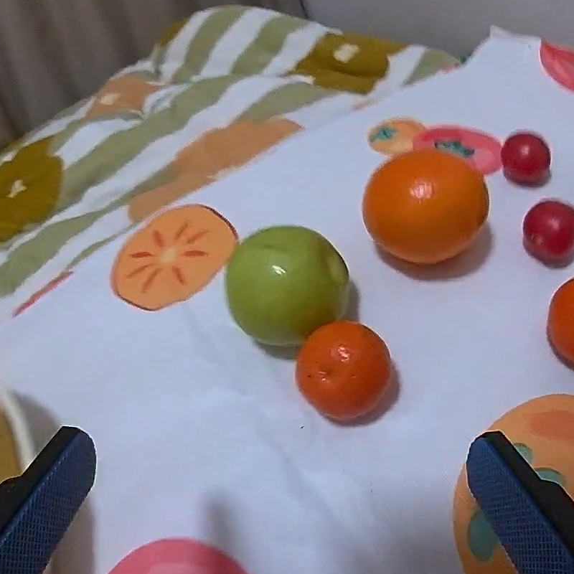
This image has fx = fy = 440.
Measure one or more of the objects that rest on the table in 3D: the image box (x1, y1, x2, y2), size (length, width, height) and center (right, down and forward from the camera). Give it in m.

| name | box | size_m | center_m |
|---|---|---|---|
| large orange fruit | [296, 321, 392, 422] | [0.032, 0.031, 0.031] | [0.023, 0.036, 0.166] |
| large orange fruit | [362, 149, 489, 265] | [0.056, 0.041, 0.047] | [0.065, -0.030, 0.197] |

